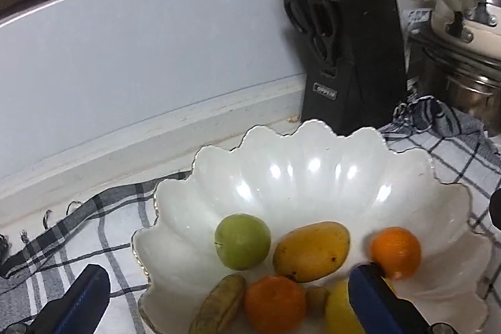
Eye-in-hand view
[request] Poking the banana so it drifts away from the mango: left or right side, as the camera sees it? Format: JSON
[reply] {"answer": "right"}
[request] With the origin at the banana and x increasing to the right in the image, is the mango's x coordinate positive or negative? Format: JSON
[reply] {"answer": "positive"}
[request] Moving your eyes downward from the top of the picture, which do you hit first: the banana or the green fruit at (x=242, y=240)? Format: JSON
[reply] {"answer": "the green fruit"}
